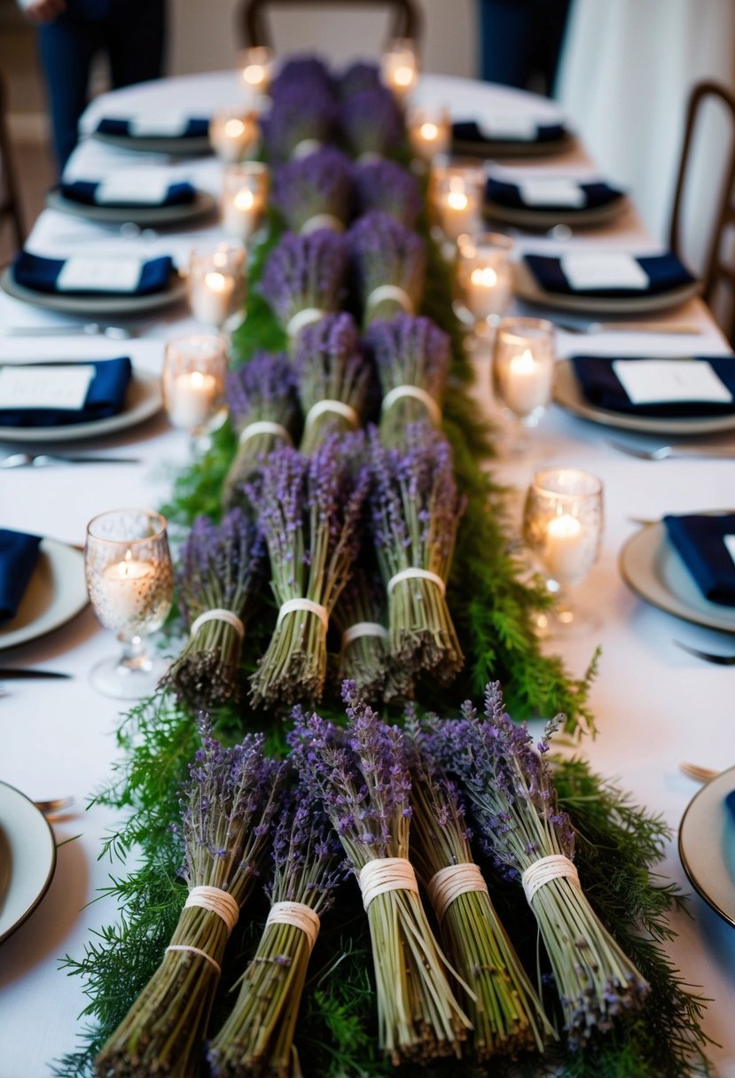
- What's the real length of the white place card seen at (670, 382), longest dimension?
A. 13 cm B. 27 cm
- A
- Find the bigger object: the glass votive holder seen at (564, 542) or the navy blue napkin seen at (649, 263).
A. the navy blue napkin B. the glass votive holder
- A
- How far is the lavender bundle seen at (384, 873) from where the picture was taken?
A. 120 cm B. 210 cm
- A
